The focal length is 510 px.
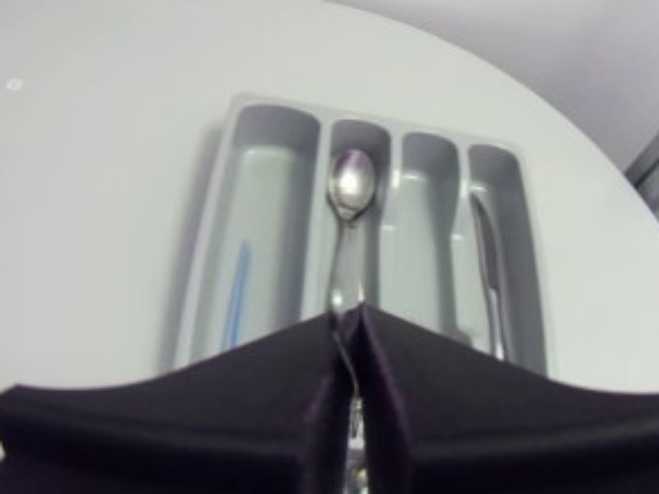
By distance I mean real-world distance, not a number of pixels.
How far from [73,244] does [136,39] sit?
28.2cm

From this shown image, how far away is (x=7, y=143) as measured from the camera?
443 mm

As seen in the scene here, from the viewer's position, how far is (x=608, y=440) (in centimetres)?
4.1

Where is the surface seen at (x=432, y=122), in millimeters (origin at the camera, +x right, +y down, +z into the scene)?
(115, -139, 558)

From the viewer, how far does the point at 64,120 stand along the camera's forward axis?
47.0cm

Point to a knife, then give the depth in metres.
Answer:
(486, 265), 0.462 metres

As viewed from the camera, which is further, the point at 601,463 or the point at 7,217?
the point at 7,217

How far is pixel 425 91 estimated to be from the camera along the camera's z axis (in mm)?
585

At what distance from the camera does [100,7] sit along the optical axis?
56.8 cm

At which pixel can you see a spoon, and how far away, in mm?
[350, 186], 460 mm

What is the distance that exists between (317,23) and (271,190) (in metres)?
0.28

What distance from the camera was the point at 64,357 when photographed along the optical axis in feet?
1.18

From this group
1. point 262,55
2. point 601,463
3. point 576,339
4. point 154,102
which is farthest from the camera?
point 262,55

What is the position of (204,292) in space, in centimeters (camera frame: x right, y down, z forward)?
(-9.4, 3.5, 37.8)

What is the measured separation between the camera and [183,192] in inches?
17.87

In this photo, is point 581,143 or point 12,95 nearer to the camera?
point 12,95

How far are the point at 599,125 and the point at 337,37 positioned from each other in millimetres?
507

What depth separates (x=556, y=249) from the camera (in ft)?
1.63

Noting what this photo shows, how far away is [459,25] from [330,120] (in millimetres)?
357
